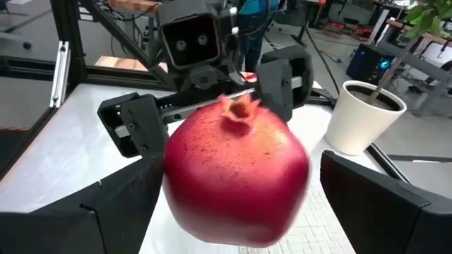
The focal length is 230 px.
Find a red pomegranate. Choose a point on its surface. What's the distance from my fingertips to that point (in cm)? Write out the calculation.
Where the fingertips would meet: pixel (246, 165), depth ≈ 10.9 cm
Red pomegranate: pixel (236, 159), depth ≈ 9.7 cm
Forward = object depth - fingertip depth = 9.7 - 10.9 = -1.2 cm
Right of the fingertips ≈ -0.5 cm
Down from the fingertips ≈ -0.4 cm
Distance = √(forward² + right² + down²) = √((-1.2)² + (-0.5)² + (-0.4)²) = 1.4 cm
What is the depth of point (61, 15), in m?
0.473
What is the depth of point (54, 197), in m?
0.331
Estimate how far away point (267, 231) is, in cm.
10.0
